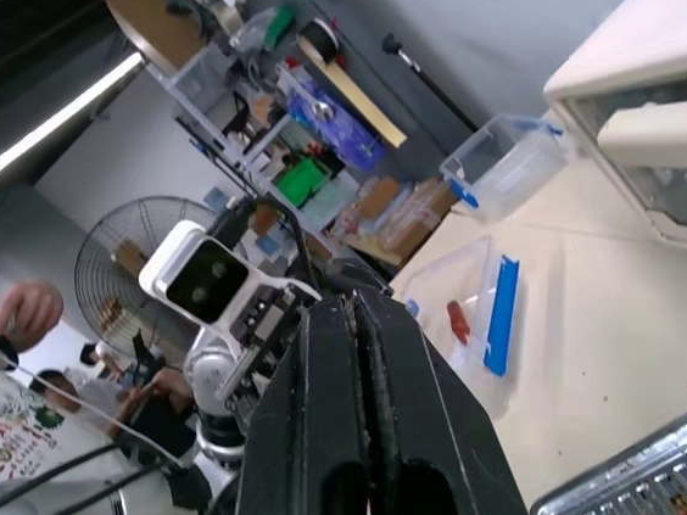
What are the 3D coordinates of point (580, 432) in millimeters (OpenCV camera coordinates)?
(177, 131, 361)

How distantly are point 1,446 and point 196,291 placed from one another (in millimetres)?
425

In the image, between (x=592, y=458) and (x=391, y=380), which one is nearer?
(x=391, y=380)

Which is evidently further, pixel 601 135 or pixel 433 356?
pixel 601 135

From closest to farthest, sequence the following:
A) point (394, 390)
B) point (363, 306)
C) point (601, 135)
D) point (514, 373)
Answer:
1. point (394, 390)
2. point (363, 306)
3. point (601, 135)
4. point (514, 373)

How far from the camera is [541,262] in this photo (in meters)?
0.559

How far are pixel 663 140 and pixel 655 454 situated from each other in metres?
0.190

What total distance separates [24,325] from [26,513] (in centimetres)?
49.8

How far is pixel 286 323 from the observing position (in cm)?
26.8

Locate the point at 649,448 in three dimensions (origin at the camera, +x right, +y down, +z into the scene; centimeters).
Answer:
(19.2, 12.1, 30.5)

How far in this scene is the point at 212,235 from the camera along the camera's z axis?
0.872ft

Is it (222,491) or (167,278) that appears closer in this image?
(167,278)

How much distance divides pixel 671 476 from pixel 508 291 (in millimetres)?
223

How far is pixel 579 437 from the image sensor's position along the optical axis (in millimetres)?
358

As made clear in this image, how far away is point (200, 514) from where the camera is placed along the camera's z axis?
15.79 inches

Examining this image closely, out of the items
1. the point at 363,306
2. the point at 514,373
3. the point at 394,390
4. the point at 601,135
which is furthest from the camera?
the point at 514,373

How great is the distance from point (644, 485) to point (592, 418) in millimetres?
72

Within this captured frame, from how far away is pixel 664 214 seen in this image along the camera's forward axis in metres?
0.385

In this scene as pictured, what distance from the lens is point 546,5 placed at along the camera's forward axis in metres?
0.886

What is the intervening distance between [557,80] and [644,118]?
100 mm

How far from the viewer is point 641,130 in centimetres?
27.8

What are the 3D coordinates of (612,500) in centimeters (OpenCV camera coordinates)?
(16.7, 15.2, 30.0)

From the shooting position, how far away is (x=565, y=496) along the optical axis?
0.321 meters
